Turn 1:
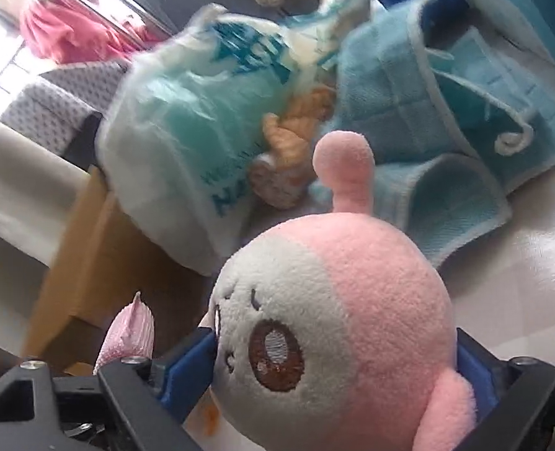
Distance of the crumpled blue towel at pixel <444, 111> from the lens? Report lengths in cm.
19.8 centimeters.
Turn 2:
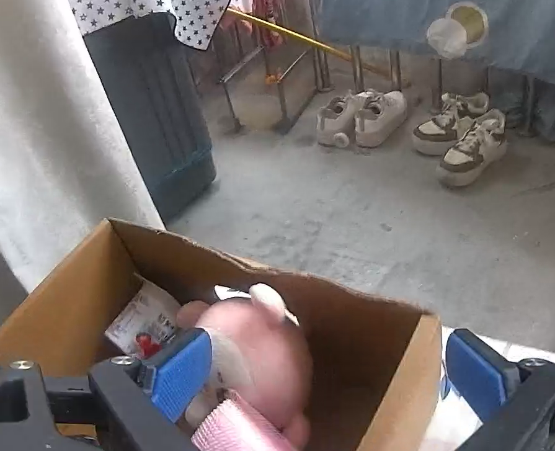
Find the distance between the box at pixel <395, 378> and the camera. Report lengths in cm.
21.9 centimeters.
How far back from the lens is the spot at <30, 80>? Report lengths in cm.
67.4 centimeters.
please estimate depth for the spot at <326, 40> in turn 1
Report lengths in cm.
35.7 centimeters.
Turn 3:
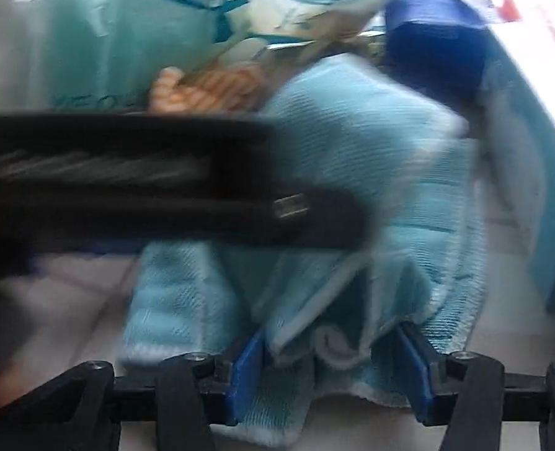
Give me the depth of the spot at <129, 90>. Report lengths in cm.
25.6 centimeters.
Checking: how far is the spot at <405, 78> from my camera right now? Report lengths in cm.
25.7 centimeters.
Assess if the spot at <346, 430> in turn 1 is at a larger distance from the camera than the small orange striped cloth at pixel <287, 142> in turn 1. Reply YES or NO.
NO.
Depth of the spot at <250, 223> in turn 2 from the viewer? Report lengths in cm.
124.0 centimeters.
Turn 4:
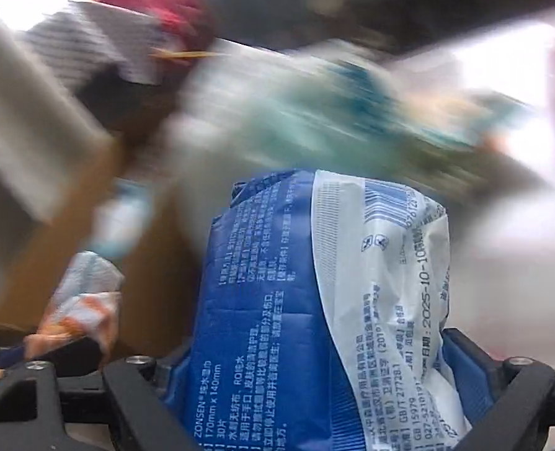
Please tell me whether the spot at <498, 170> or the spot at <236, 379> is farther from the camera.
The spot at <498, 170>.
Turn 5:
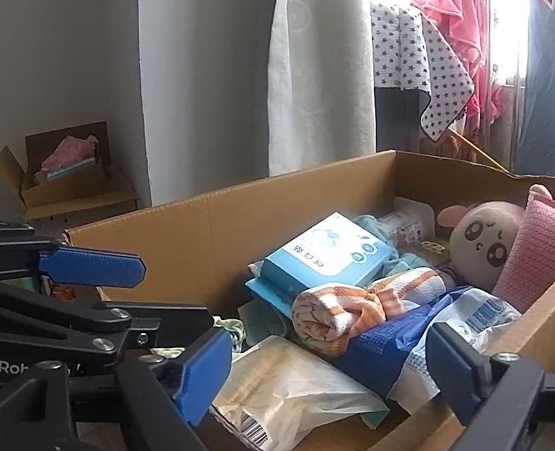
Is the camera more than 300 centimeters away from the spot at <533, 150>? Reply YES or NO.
NO.
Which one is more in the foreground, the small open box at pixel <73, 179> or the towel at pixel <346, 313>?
The towel.
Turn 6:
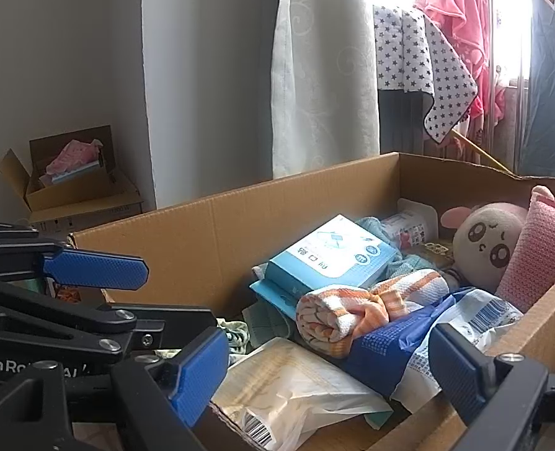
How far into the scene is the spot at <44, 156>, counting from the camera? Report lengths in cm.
110.2 centimeters.
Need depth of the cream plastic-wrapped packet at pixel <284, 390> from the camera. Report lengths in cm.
25.0 centimeters.
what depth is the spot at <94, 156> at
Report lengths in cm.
102.2 centimeters.
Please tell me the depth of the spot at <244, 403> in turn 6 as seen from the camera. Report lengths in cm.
25.6 centimeters.
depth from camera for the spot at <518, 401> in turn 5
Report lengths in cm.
7.1 centimeters.
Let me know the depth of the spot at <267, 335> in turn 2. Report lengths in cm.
30.6 centimeters.
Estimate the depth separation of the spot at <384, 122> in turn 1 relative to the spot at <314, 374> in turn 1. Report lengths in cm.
12.4 centimeters.
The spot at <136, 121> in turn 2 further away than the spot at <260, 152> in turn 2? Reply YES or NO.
NO.
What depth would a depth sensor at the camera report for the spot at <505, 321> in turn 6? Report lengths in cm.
28.4 centimeters.
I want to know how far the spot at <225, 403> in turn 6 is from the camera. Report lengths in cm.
26.4 centimeters.
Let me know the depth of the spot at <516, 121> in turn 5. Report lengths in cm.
163.7 centimeters.
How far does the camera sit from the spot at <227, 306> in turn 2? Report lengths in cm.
32.7 centimeters.
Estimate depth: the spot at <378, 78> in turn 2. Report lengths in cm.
156.5 centimeters.
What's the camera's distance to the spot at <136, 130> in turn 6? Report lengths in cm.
93.3 centimeters.
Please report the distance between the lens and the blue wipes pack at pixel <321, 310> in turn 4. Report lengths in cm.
10.4 centimeters.
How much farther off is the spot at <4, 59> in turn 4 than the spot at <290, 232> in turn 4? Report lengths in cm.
81.5 centimeters.
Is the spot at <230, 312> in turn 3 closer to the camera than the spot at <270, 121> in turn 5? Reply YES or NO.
YES.
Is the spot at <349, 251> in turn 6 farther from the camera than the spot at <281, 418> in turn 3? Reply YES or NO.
YES.
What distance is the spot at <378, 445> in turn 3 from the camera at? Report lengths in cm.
14.8 centimeters.
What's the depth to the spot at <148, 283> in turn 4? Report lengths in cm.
39.0 centimeters.
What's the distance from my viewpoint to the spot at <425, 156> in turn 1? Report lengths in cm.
21.7 centimeters.
